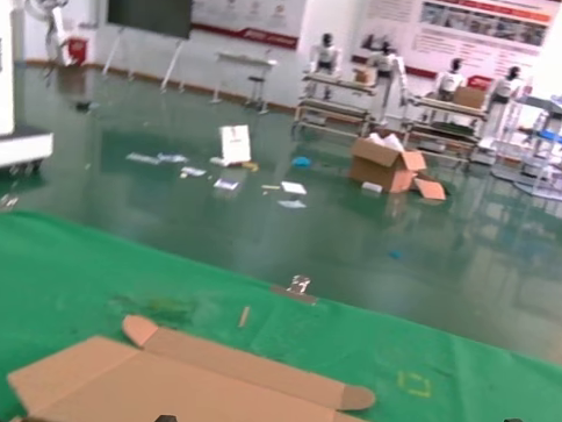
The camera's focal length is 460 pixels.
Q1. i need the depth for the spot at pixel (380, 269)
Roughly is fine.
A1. about 2.8 meters

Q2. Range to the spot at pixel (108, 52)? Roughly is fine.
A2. about 6.8 meters

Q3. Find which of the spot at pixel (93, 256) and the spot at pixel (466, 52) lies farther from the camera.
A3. the spot at pixel (466, 52)

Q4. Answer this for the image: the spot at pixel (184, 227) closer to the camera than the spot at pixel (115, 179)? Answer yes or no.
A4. yes

